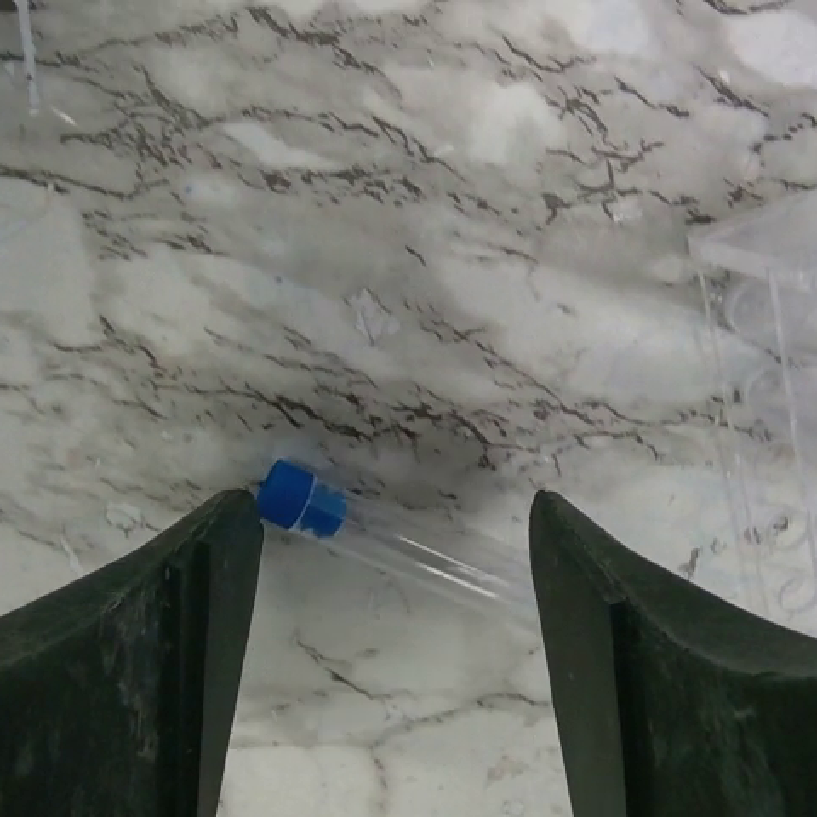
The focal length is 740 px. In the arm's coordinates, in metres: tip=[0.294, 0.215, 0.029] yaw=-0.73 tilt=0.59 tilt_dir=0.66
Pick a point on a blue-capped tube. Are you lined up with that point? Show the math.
Blue-capped tube: at (460, 562)
Spot straight below the gripper: (386, 480)
Error right in the image ≈ 0.017 m
Error up in the image ≈ -0.022 m
Image right, in the arm's axes = (cos(yaw), sin(yaw)) = (cos(-0.73), sin(-0.73)) = (0.745, -0.667)
Image up, in the arm's axes = (-sin(yaw), cos(yaw)) = (0.667, 0.745)
Move = error right × image right + error up × image up = 0.017 × (0.745, -0.667) + (-0.022) × (0.667, 0.745) = (-0.002, -0.028) m
New position = tip + move = (0.294, 0.215) + (-0.002, -0.028) = (0.292, 0.187) m
Distance to move = √((-0.002)² + (-0.028)²) = 0.028 m
Lined up (within 0.02 m)? 0.028 ≥ 0.02, so no
